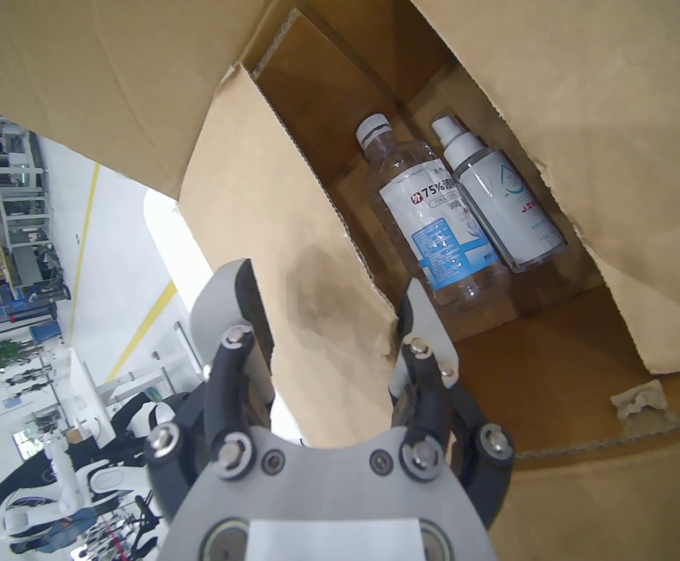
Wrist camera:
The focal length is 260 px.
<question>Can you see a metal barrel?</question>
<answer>no</answer>
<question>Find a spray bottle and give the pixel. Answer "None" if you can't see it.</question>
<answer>[511, 207]</answer>
